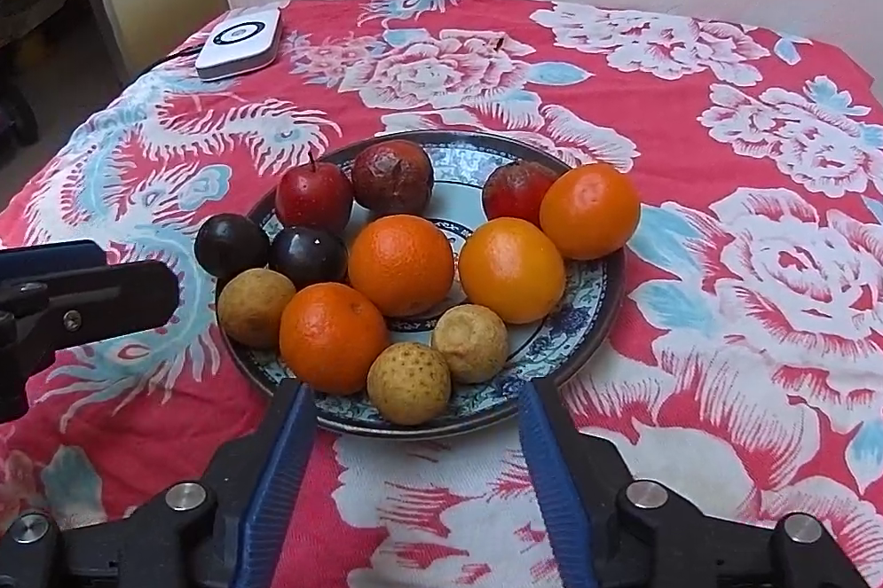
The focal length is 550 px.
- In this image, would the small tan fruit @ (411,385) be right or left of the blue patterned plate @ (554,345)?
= left
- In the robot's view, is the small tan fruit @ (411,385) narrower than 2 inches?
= Yes.
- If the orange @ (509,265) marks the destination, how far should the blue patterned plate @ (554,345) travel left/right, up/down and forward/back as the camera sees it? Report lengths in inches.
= 0.6 left, 1.0 up, 0.1 back
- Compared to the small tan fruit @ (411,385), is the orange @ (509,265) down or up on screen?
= up
